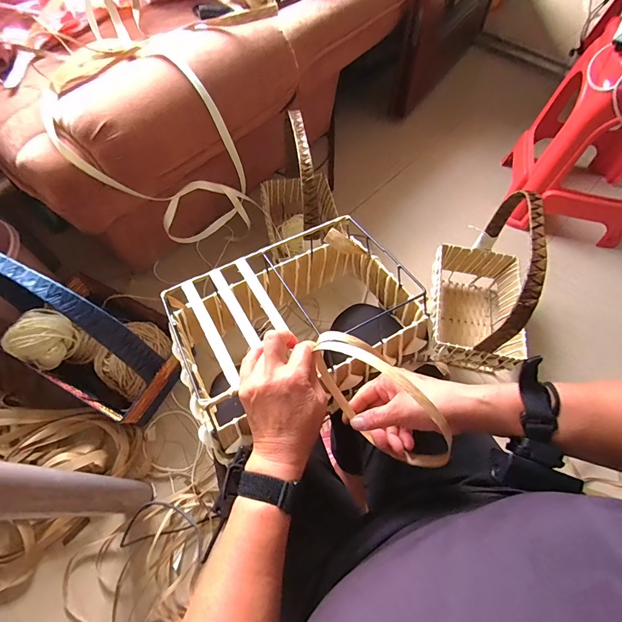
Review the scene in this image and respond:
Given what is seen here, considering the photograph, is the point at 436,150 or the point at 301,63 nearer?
the point at 301,63

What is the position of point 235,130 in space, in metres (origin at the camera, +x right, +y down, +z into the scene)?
(-0.204, -0.489, 0.946)

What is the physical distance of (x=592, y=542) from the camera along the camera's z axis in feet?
0.747

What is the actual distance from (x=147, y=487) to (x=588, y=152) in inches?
78.13

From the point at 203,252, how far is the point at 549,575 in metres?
1.212

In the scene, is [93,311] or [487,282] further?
[487,282]

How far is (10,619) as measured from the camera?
2.486ft

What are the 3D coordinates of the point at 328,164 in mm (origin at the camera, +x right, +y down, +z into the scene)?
(72, -619, 1467)

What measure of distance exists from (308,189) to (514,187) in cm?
97.6

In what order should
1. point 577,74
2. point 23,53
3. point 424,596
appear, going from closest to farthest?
point 424,596 → point 23,53 → point 577,74

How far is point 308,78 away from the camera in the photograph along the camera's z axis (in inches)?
48.07

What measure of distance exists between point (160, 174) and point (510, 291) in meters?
1.025

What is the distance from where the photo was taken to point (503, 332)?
0.772 meters

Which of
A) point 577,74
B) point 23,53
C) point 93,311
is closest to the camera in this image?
point 93,311

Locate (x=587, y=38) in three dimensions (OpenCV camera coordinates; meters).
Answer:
(1.553, -1.532, 1.955)

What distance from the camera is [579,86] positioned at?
3.495ft

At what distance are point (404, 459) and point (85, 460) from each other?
2.557 ft

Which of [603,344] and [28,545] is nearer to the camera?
[28,545]

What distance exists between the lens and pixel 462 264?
112.3 centimetres

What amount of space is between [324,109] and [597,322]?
4.067ft

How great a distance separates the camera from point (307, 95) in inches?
50.76

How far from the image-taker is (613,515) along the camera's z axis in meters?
0.244

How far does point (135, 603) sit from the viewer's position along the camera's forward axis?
2.505ft
